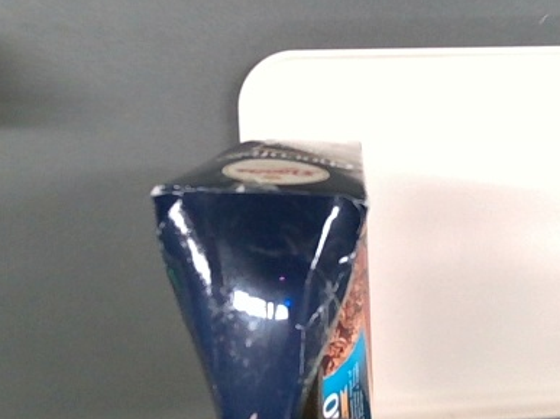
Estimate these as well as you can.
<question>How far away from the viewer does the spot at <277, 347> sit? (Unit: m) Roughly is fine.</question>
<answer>Approximately 0.10 metres.</answer>
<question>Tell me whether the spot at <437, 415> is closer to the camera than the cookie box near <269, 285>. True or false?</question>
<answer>False</answer>
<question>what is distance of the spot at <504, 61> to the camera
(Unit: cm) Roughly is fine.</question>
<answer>Maybe 29 centimetres.</answer>
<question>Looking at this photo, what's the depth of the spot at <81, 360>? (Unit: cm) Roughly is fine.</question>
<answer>About 33 centimetres.</answer>
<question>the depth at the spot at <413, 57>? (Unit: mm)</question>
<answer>The camera is 292 millimetres from the spot at <413, 57>.</answer>
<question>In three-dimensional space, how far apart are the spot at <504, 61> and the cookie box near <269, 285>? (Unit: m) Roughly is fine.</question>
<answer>Somewhere around 0.25 metres.</answer>
